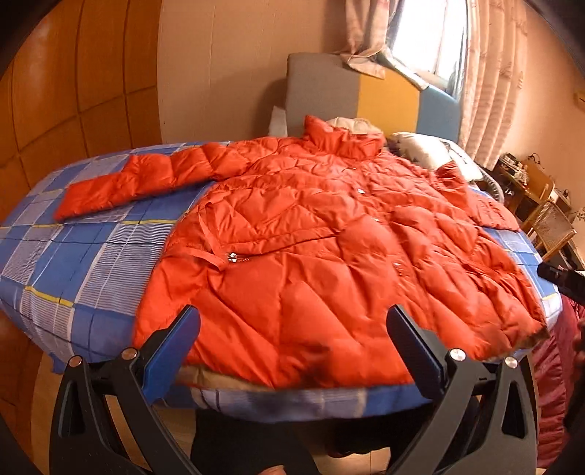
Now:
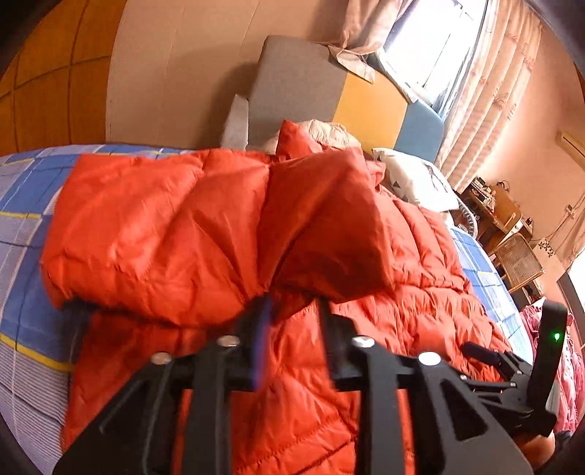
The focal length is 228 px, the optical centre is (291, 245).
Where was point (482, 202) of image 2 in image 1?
[512, 176]
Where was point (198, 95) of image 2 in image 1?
[243, 110]
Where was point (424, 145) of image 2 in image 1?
[443, 127]
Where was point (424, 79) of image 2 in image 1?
[433, 66]
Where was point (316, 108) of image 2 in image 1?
[341, 108]
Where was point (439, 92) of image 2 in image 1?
[449, 76]
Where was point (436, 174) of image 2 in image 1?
[453, 148]
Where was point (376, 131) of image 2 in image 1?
[397, 120]
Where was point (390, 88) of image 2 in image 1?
[400, 80]
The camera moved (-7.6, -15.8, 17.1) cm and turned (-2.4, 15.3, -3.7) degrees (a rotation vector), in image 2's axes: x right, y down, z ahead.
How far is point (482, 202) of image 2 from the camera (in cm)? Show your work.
Same point in image 1: (512, 176)
Lens distortion: too large to triangulate
Depth by eye ~ 140.0 cm
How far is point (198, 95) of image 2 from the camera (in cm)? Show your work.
Same point in image 1: (243, 110)
Lens distortion: too large to triangulate
Depth by eye ~ 95.2 cm
